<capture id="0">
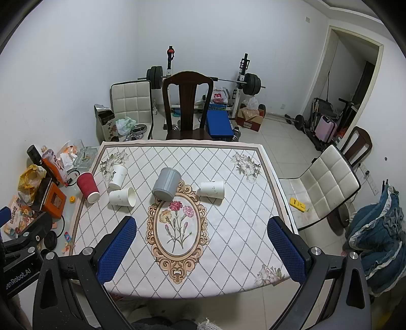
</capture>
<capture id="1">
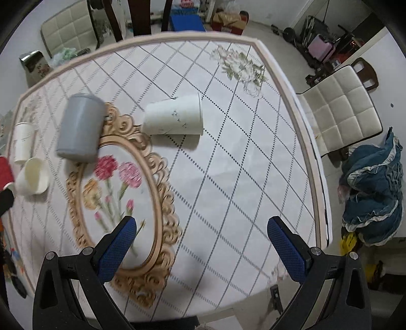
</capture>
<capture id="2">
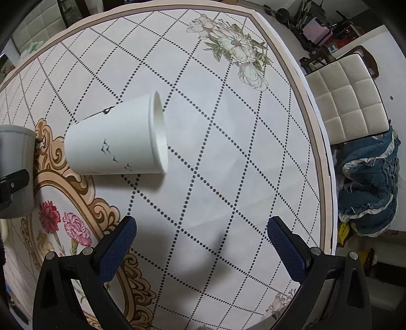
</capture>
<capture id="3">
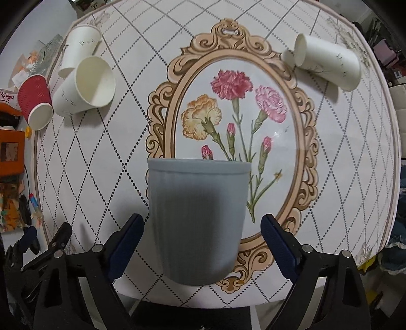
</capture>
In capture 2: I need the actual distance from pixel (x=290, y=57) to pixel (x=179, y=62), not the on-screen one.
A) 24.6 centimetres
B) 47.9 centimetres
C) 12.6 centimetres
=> A
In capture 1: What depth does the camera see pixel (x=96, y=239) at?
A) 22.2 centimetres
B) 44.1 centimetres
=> A
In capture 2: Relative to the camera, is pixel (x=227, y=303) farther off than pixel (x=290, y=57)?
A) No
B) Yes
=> A
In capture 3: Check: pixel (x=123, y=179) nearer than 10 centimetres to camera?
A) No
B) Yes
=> A
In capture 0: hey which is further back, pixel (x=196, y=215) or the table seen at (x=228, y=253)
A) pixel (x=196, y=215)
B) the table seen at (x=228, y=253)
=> A
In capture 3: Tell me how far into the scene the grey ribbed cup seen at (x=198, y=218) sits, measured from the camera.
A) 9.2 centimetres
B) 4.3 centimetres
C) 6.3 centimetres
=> A
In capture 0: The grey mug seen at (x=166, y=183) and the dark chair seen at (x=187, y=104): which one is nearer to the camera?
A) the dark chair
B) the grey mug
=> B
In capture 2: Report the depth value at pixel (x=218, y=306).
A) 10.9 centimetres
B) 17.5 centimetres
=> B
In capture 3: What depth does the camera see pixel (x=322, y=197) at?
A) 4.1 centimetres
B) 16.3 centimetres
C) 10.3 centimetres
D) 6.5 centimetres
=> B
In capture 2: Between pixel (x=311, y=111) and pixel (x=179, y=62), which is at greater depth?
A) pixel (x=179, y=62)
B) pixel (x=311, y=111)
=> B
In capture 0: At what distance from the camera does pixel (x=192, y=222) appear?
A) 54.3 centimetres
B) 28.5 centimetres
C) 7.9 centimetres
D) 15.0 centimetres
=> A
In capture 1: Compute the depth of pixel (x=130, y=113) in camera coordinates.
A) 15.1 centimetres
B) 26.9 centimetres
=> B
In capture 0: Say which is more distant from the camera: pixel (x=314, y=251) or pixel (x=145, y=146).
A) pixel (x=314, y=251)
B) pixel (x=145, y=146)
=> B
